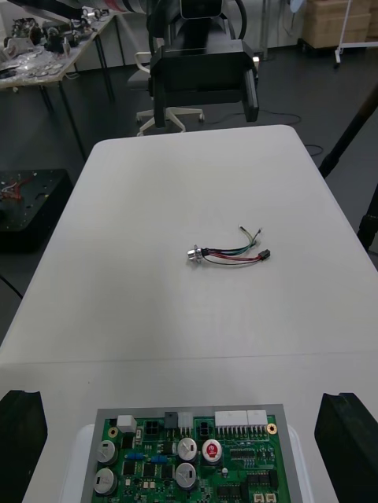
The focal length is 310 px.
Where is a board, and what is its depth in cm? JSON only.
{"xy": [149, 464], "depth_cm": 28.4}
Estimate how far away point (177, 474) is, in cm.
26.6
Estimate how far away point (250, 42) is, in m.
4.409
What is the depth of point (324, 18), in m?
3.789
